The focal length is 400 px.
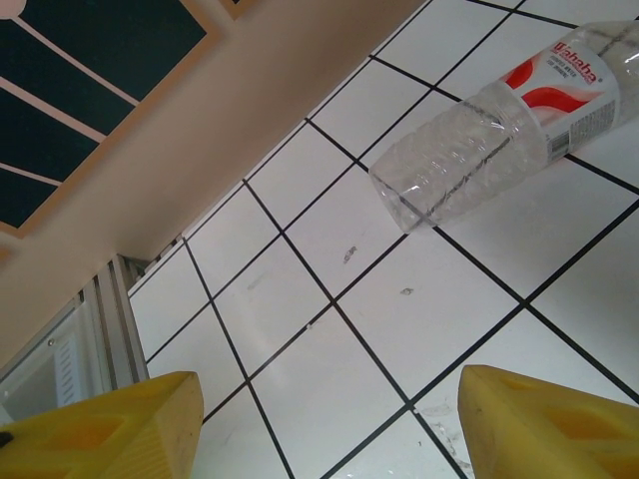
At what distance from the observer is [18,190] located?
0.420 metres

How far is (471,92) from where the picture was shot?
0.348 metres

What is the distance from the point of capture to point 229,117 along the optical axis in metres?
0.483

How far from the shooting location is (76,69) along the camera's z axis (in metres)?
0.382

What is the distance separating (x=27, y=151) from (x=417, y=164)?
1.282ft

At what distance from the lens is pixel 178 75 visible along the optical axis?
16.89 inches

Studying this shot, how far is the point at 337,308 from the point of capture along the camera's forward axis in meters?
0.321

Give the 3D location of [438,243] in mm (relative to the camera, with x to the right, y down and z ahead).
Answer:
(91, 0, 301)

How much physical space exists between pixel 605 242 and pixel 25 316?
634 mm

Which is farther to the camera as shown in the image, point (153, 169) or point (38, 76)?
point (153, 169)

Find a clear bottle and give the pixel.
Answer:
[499, 150]

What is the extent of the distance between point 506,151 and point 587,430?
0.803 feet

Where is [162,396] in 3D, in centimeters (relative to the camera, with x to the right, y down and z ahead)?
(-3.0, 3.0, 7.6)

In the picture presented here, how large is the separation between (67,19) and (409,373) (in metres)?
0.424

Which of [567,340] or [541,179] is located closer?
[567,340]

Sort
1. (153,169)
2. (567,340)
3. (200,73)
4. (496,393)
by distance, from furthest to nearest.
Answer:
(153,169)
(200,73)
(567,340)
(496,393)

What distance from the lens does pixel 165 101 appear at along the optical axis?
0.438 meters

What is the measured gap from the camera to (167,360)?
39.3 centimetres
